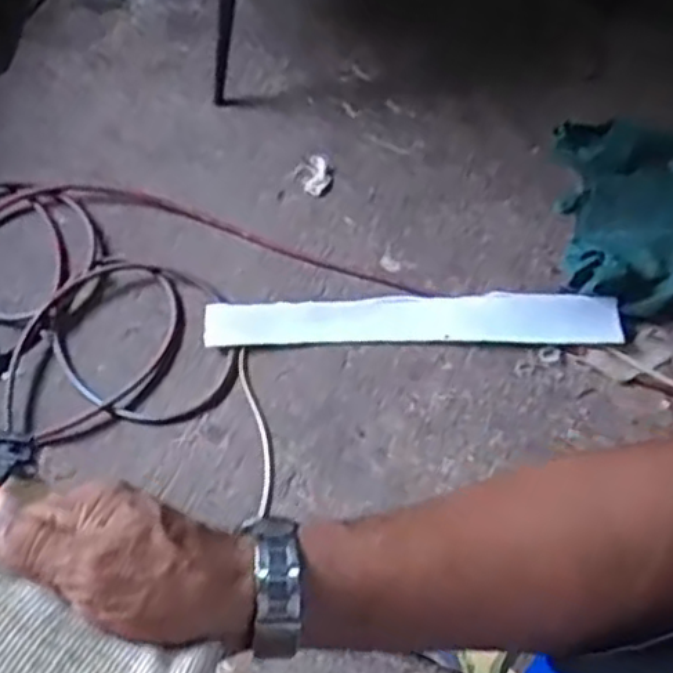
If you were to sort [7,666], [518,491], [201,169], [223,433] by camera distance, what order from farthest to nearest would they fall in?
[201,169], [223,433], [518,491], [7,666]

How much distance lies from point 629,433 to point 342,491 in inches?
18.95

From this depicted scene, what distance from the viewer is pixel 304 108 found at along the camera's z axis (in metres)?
1.670

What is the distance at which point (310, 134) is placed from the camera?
1625 mm

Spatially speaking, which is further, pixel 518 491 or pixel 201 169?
pixel 201 169

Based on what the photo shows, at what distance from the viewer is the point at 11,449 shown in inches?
32.47

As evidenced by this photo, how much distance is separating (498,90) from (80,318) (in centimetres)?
92.0

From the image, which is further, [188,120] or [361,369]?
[188,120]

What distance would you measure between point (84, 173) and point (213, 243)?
0.857ft

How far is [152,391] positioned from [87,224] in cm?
31.7

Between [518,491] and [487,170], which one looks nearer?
[518,491]

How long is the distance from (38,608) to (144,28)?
1.497m

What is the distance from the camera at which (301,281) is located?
148.0 centimetres

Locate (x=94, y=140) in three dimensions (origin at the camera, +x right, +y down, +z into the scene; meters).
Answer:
(-0.427, -0.344, 1.544)

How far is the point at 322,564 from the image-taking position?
36.0 centimetres

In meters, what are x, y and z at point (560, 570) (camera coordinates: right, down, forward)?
(0.095, 0.099, 0.369)

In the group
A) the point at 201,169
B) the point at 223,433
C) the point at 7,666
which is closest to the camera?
the point at 7,666

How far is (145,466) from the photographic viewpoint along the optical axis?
1351 millimetres

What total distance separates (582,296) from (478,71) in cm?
55.3

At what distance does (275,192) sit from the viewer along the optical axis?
5.082 feet

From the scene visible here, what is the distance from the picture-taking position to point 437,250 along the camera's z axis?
1531 mm

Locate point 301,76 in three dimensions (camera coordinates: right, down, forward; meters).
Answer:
(-0.068, -0.490, 1.699)

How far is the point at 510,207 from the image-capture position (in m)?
1.567
